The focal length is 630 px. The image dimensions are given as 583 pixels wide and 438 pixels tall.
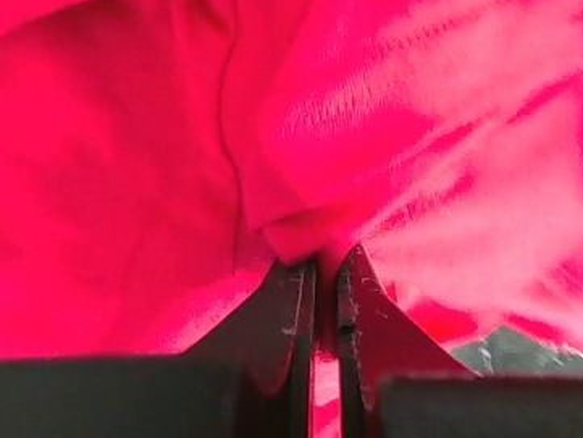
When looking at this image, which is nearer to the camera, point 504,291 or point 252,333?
point 252,333

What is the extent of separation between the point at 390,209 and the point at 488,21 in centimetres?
5.5

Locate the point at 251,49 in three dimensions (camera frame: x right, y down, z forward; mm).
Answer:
(-9, -40, 145)

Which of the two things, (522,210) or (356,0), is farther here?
(522,210)

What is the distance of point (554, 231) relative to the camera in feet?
0.57

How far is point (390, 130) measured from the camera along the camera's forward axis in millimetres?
135

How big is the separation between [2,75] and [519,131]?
0.12 meters

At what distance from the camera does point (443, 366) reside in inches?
3.09

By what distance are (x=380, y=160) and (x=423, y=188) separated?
0.02 metres

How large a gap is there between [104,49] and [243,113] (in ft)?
0.12

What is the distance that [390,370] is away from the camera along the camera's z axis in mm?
75

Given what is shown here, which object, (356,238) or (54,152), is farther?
(54,152)

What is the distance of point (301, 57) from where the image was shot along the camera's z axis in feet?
0.43

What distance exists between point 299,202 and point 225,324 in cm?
4.1

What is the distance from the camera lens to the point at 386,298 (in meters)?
0.10

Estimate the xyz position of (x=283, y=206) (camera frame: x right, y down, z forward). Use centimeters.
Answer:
(-0.1, -0.3, 13.0)

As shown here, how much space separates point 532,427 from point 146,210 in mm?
134

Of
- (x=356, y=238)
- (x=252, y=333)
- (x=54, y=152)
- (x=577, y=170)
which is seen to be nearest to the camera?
(x=252, y=333)

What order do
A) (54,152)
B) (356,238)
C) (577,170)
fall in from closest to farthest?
1. (356,238)
2. (54,152)
3. (577,170)

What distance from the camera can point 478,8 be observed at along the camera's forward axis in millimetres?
145

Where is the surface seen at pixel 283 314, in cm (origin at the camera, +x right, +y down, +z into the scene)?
(-0.1, 1.4, 9.7)

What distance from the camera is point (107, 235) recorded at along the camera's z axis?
15.9 centimetres

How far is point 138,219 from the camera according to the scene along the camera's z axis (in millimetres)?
160
